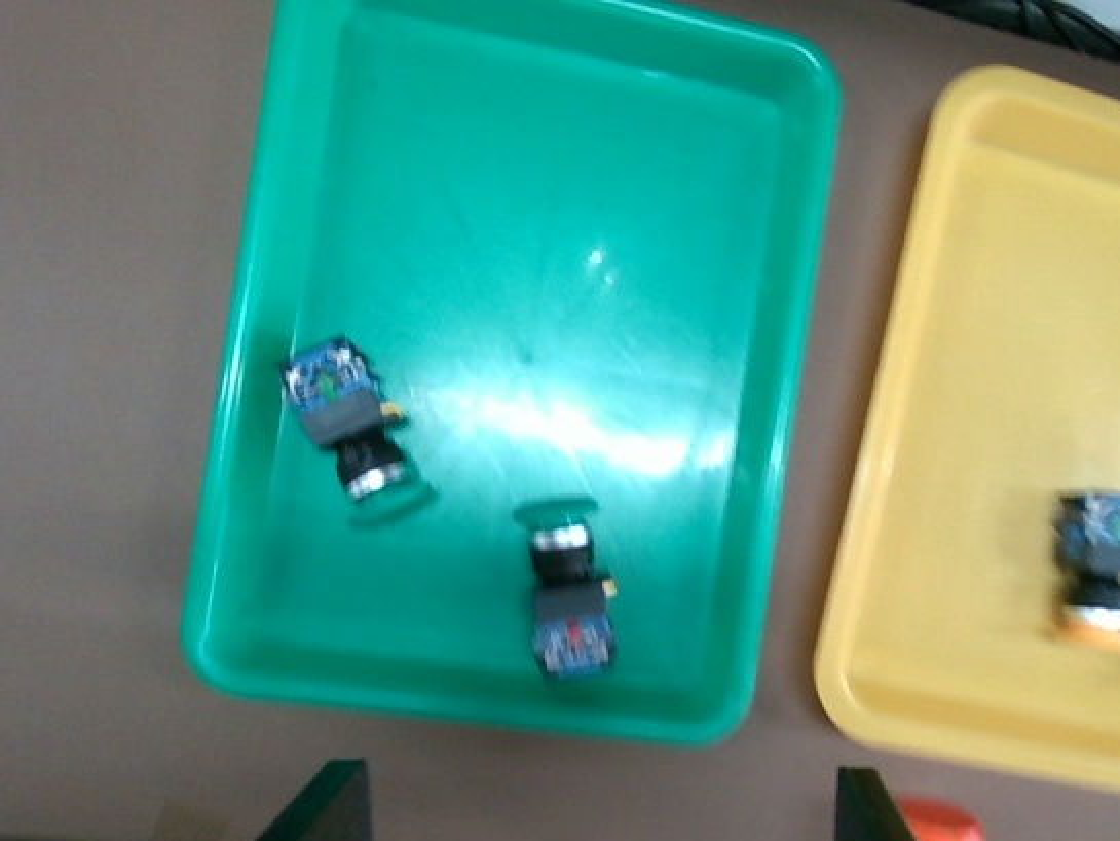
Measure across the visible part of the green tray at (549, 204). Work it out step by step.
Real size ~ 25.0 cm
Edge pixels: (232, 317), (793, 401)
Size in the image = sqrt((793 - 232)**2 + (401 - 317)**2) = 567 px
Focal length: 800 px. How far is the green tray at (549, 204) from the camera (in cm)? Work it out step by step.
Distance = focal length * real size / size in the image = 800 * 25.0 / 567 = 35.3 cm
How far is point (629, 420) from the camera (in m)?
0.385
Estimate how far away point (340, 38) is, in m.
0.363
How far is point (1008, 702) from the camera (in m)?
0.418
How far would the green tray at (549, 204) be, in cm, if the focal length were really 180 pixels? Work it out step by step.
Distance = focal length * real size / size in the image = 180 * 25.0 / 567 = 7.9 cm
